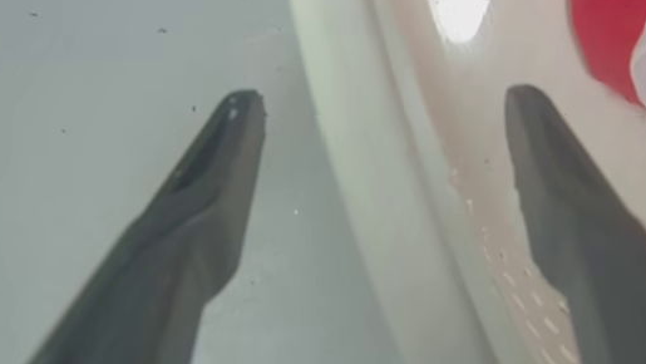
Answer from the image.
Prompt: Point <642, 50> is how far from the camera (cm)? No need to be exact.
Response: About 22 centimeters.

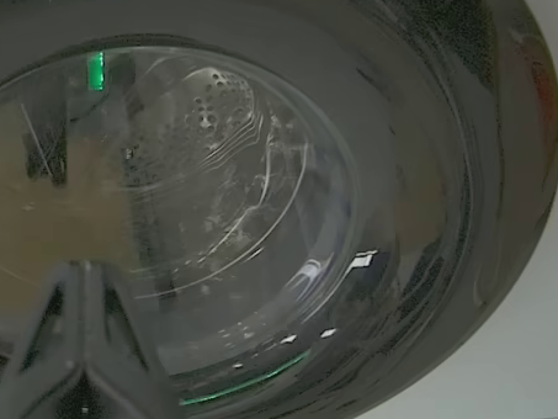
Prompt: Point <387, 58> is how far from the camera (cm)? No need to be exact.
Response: About 34 centimeters.

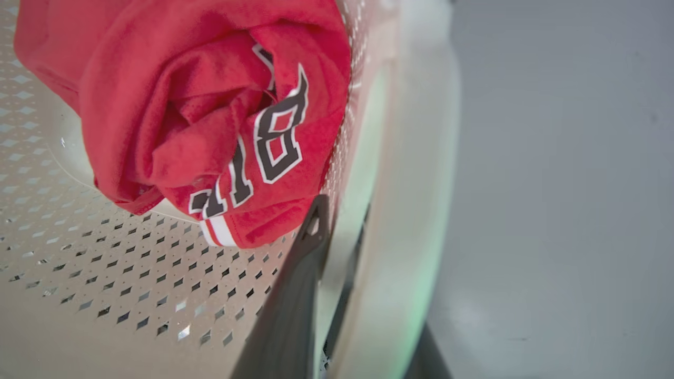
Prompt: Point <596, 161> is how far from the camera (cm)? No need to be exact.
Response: About 38 centimeters.

